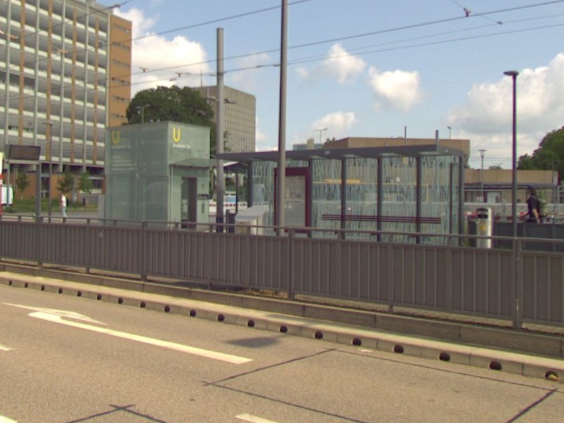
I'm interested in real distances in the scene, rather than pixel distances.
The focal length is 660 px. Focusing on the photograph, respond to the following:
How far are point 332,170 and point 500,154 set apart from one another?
4.84 meters

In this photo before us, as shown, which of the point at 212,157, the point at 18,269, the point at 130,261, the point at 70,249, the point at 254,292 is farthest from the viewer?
the point at 212,157

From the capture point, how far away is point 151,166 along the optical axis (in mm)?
25660

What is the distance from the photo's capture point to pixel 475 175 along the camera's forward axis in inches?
729

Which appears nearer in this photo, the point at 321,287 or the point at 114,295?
the point at 321,287

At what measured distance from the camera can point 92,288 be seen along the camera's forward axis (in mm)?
10860

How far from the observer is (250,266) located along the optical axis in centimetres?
926

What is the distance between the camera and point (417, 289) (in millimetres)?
7926

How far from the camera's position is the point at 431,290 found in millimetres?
7867

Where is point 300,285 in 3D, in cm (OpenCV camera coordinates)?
(22, 93, 884)

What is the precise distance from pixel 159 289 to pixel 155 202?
15.9m

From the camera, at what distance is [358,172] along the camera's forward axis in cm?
2036

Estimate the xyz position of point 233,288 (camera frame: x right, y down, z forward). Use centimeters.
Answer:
(-69, 104, 939)

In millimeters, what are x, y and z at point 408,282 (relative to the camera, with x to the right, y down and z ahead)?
(1440, 795, 7970)

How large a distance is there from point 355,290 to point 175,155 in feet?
57.9

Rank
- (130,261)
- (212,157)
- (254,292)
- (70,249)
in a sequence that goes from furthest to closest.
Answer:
1. (212,157)
2. (70,249)
3. (130,261)
4. (254,292)

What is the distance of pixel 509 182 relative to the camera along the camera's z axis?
59.1 ft

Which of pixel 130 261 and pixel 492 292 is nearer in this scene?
pixel 492 292

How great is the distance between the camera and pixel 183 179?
82.0ft

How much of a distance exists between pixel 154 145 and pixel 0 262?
42.7 ft

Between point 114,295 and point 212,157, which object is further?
point 212,157

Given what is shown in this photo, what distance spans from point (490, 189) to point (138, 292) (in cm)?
1117

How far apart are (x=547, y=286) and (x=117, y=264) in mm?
6541
